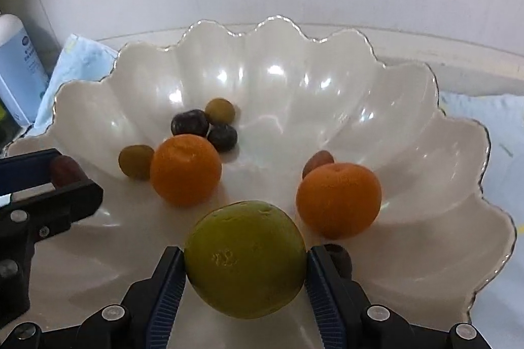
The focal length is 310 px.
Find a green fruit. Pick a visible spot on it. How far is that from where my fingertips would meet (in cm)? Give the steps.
Where the fingertips would meet: pixel (247, 254), depth: about 12.9 cm
Green fruit: pixel (244, 253), depth: about 10.3 cm
Forward = object depth - fingertip depth = 10.3 - 12.9 = -2.6 cm
Right of the fingertips: about -0.1 cm
Down from the fingertips: about -0.8 cm
Distance = sqrt(forward^2 + right^2 + down^2) = sqrt((-2.6)^2 + (-0.1)^2 + (-0.8)^2) = 2.7 cm
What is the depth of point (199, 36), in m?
0.24
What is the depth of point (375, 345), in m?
0.07
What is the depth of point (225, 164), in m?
0.22
